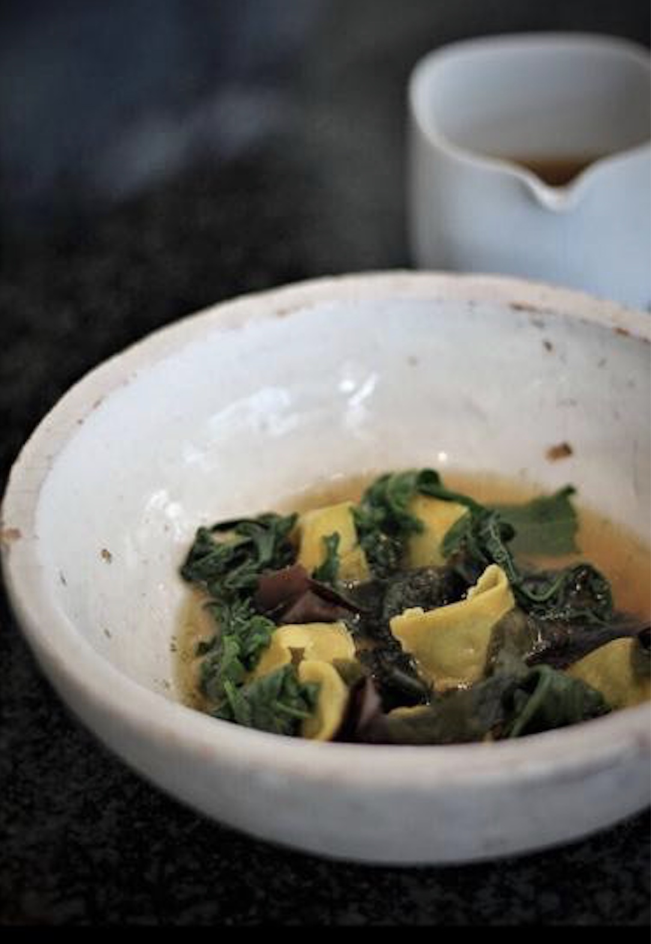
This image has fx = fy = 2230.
A gripper closing on the white ceramic pitcher at pixel 535,124 needs an opening of about 100 mm.
The breadth of the yellow pasta parcel at pixel 456,633 is about 35 mm.
The pitcher spout at pixel 552,194 appears at a camera distance of 741 mm.
Looking at the yellow pasta parcel at pixel 456,633 and the white ceramic pitcher at pixel 535,124, what sits nearer the lens is the yellow pasta parcel.
